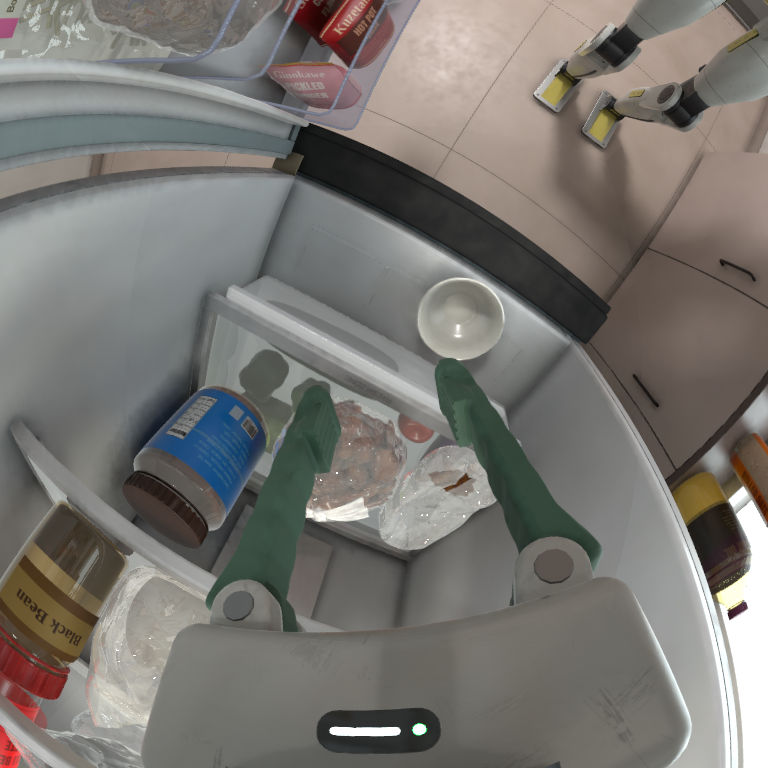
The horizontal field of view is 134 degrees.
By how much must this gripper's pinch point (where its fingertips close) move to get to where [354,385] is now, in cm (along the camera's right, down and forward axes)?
(-3.5, -0.7, 20.4)

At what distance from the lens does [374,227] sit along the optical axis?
417 mm

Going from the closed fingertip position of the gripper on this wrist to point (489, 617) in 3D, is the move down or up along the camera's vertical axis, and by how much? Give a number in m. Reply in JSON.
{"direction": "down", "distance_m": 0.032}

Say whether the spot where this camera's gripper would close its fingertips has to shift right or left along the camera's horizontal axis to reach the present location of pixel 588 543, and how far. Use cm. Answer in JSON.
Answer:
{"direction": "right", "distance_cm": 4.8}

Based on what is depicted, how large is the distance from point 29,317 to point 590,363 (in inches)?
24.01

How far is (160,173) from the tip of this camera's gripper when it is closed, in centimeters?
27.3

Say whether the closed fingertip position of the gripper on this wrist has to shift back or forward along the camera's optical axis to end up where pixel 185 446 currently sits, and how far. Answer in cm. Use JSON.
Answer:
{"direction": "forward", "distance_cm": 14.0}

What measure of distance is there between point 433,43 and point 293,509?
4.467 feet

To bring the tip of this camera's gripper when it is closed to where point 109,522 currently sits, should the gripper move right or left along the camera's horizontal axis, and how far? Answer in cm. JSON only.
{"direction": "left", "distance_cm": 16.1}

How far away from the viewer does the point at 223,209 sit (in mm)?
284

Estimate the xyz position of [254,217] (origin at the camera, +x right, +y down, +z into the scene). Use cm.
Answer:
(-16.4, -21.1, 35.9)

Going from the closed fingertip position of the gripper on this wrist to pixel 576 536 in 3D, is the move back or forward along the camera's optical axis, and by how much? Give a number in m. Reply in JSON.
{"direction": "back", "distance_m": 0.111}

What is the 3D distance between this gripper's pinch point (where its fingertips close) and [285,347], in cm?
23.1

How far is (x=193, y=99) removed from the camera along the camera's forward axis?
17.4 centimetres

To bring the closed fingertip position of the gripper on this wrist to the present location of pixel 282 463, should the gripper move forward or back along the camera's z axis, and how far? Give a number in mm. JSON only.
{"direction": "back", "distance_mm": 52}

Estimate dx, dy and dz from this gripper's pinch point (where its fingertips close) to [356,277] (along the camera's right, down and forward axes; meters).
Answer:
(-0.041, -0.164, 0.284)

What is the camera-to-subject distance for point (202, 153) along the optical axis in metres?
1.004

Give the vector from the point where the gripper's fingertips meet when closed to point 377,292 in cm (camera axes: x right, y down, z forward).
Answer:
(-1.1, -14.3, 29.2)

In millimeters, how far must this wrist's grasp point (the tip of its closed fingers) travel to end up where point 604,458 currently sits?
270

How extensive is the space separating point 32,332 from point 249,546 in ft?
0.676
